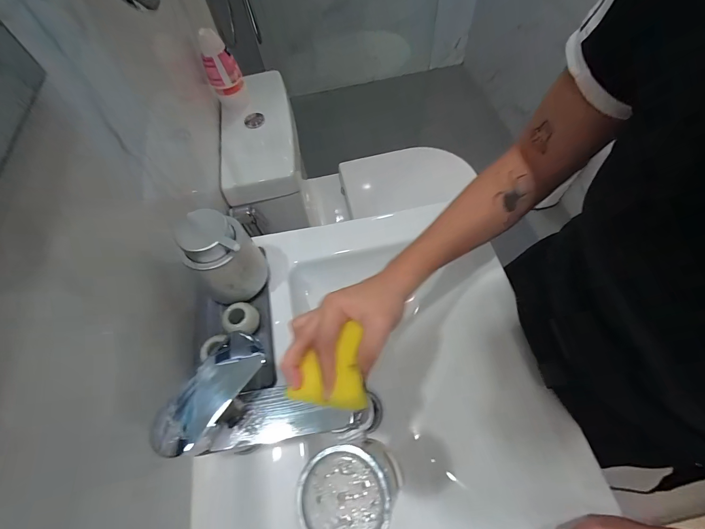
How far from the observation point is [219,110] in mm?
754

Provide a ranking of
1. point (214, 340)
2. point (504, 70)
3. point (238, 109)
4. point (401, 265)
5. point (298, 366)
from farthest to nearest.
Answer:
1. point (504, 70)
2. point (238, 109)
3. point (214, 340)
4. point (401, 265)
5. point (298, 366)

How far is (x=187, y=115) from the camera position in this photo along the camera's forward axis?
669mm

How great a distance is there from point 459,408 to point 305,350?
26.0 cm

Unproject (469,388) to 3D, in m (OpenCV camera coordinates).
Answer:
(0.157, 0.165, 0.430)

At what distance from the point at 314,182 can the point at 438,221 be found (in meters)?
0.958

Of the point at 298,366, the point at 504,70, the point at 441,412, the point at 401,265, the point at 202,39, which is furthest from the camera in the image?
the point at 504,70

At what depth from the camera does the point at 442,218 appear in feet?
1.173

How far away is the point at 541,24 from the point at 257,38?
1473 mm

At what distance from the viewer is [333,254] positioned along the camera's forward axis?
0.500m

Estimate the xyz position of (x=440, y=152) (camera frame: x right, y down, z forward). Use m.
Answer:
(0.327, -0.419, 1.198)

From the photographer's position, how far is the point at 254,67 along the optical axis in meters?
2.006

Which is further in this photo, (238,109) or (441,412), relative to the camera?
(238,109)

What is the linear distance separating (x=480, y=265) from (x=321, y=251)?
9.35 inches

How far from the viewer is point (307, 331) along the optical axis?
0.964 ft

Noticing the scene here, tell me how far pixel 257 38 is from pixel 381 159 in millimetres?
1307

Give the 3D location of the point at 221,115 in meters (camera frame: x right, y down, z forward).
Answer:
(-0.312, -0.353, 0.762)

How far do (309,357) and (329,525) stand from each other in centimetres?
11.7

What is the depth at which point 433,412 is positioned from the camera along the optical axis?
43.2cm

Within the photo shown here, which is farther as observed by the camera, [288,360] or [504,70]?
[504,70]

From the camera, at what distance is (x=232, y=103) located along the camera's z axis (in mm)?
772

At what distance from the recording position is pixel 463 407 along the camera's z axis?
42.6 cm

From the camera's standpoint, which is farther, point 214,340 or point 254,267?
point 254,267
